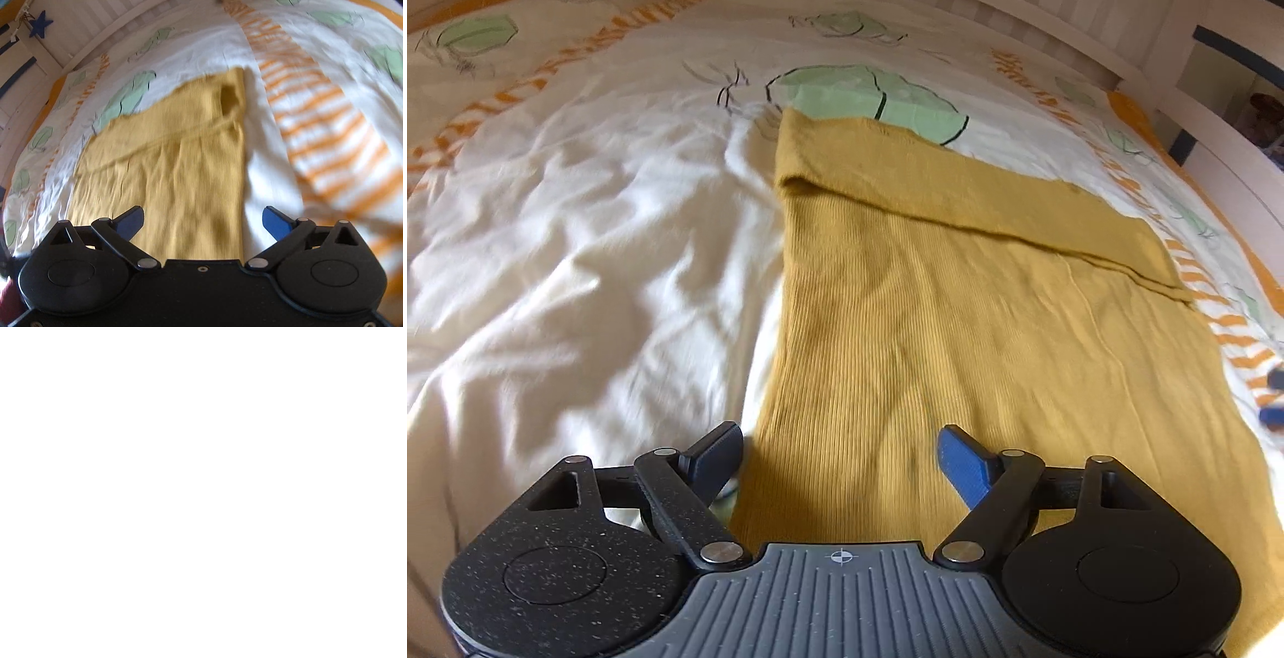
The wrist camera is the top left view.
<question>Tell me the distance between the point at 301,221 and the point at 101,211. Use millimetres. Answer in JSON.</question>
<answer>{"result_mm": 279}</answer>
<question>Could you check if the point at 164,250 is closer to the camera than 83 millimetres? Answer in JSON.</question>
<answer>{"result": false}</answer>
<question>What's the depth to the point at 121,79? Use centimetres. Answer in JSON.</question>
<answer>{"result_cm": 62.2}</answer>
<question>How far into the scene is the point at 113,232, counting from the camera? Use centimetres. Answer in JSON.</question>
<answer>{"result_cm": 7.5}</answer>
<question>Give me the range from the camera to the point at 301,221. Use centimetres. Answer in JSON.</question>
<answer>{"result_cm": 8.7}</answer>
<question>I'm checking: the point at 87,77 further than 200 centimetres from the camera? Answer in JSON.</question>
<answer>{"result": false}</answer>
